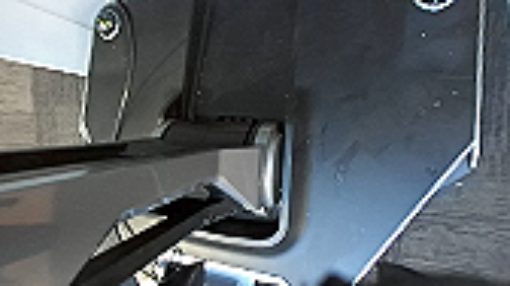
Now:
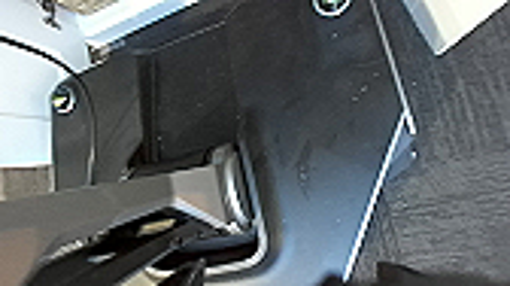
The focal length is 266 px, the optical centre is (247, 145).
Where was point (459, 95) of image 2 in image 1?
out of view
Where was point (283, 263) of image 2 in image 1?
[295, 252]
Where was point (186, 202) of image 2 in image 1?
[227, 182]
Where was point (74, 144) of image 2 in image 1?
[110, 75]
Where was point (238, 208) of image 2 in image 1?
[270, 192]
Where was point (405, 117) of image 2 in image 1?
[472, 147]
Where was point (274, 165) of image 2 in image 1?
[313, 157]
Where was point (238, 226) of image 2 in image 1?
[264, 211]
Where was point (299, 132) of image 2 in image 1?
[349, 130]
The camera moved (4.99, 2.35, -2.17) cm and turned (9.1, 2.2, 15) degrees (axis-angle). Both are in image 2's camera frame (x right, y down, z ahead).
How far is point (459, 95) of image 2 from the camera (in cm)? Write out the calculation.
Match in image 1: out of view, so can't triangulate
Depth ≈ 58.3 cm
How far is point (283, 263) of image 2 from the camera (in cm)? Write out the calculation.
Match in image 1: (295, 252)
Lens distortion: small
Corrected for the turn = (295, 252) rotated by (-9.1, -2.2, -15) degrees = (321, 287)
Parallax in x = 321 - 283 = 38 px
Pixels from centre = 321 - 247 = 74 px
Depth = (focal length × move right - pixels from centre × move ahead) / parallax = (266 × 4.99 - 74 × (-2.17)) / 38 = (1327.34 - (-160.58)) / 38 = 1487.92 / 38 = 39.2 cm
